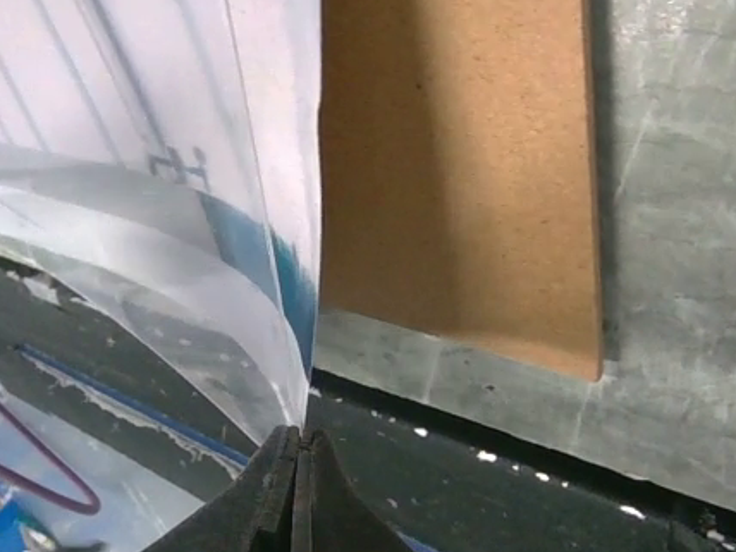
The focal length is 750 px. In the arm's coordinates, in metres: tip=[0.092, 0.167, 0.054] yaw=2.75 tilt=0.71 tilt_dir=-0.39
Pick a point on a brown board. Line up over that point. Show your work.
Brown board: at (460, 257)
Where the gripper would land: (425, 315)
Error right in the picture ≈ 0.007 m
Error up in the picture ≈ 0.022 m
Picture right, in the arm's axes = (cos(yaw), sin(yaw)) = (cos(2.75), sin(2.75)) = (-0.924, 0.382)
Picture up, in the arm's axes = (-sin(yaw), cos(yaw)) = (-0.382, -0.924)
Move = error right * picture right + error up * picture up = 0.007 * (-0.924, 0.382) + 0.022 * (-0.382, -0.924) = (-0.015, -0.018) m
Goal = tip + move = (0.092, 0.167) + (-0.015, -0.018) = (0.077, 0.149) m
Length of the move = sqrt((-0.015)^2 + (-0.018)^2) = 0.023 m
Lined up to begin with (within 0.02 m)? 0.023 >= 0.02, so no
